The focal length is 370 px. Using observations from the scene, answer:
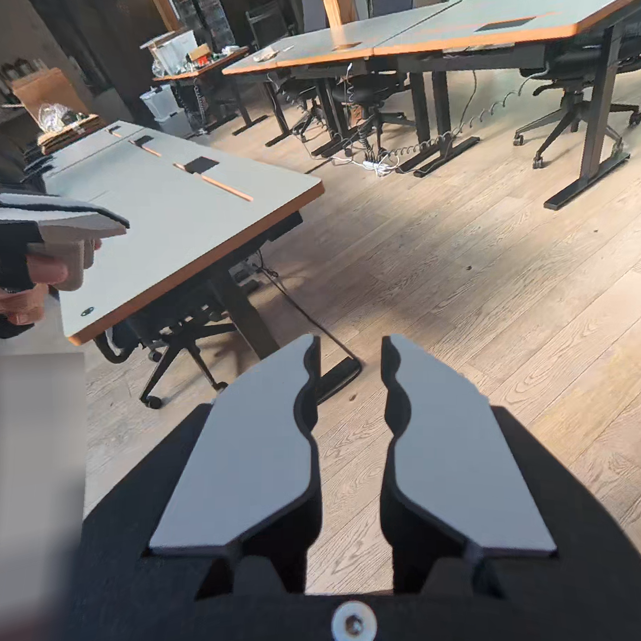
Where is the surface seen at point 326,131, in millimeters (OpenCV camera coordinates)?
(95, -1907, 4156)

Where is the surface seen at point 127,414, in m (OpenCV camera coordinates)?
(-0.941, 0.480, 1.891)

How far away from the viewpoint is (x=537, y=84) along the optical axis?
122.02 inches

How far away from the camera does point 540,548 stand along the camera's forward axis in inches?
2.17

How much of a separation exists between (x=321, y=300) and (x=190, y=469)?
1947 millimetres

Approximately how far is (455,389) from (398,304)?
5.649ft

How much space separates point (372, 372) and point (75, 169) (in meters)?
2.329

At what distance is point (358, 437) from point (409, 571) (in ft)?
2.810

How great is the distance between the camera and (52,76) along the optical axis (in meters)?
4.953

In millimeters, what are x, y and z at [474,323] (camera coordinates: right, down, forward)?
(648, 23, 1511)

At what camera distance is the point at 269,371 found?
10.6 cm

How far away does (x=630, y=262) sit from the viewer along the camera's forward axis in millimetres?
1454

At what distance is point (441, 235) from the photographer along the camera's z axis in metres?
2.072

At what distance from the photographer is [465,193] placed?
229.7 centimetres

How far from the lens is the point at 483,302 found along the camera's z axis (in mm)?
1585

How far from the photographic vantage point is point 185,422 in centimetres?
8.9
